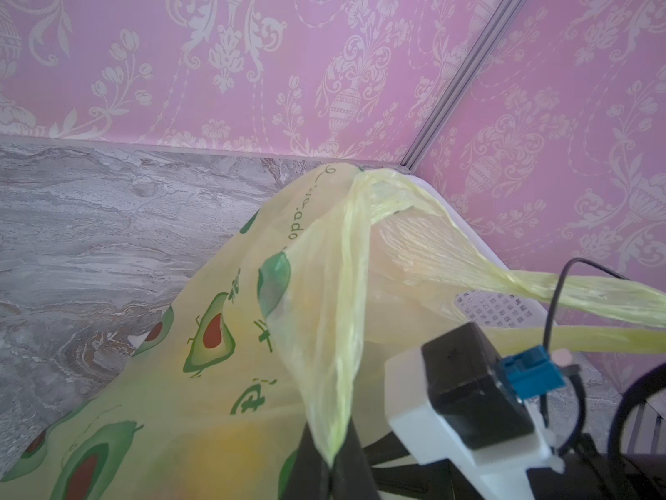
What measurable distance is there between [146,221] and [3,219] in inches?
5.11

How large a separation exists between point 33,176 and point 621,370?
1.052 metres

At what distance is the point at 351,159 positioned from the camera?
773 mm

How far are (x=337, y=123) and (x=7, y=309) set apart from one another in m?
0.608

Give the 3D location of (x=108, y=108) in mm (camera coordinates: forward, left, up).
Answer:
(423, 343, 203)

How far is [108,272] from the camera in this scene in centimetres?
31.0

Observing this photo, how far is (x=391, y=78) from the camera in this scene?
646 mm

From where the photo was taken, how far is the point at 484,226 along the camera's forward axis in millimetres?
768

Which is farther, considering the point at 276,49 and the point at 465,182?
the point at 465,182

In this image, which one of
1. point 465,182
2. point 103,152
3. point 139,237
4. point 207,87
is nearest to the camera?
point 139,237

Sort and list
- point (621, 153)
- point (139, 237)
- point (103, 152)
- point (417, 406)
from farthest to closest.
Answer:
point (621, 153) → point (103, 152) → point (139, 237) → point (417, 406)

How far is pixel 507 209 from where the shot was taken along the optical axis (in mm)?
720

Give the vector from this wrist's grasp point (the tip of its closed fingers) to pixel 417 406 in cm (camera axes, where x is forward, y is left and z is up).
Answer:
(0.3, -3.1, -0.1)

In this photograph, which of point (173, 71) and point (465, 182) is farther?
point (465, 182)

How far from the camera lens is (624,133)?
54.4 cm

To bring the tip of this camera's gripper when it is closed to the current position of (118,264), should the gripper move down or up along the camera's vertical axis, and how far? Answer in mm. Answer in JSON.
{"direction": "up", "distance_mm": 34}

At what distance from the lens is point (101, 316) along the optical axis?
0.919 ft

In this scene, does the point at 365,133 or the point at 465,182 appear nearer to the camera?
the point at 365,133

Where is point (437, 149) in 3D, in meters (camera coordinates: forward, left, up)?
(0.844, -0.316, 0.284)

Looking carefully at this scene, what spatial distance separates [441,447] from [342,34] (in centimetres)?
61.0

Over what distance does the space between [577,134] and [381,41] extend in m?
0.455

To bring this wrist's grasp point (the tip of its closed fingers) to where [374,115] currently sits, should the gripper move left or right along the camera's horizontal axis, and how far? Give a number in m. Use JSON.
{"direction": "right", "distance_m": 0.105}

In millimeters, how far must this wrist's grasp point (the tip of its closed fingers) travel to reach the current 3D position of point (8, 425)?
278

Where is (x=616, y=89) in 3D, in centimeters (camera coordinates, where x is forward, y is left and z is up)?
(54.5, -55.3, 29.2)

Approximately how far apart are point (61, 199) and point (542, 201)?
0.887 meters

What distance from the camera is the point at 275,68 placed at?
0.504m

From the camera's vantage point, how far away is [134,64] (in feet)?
1.318
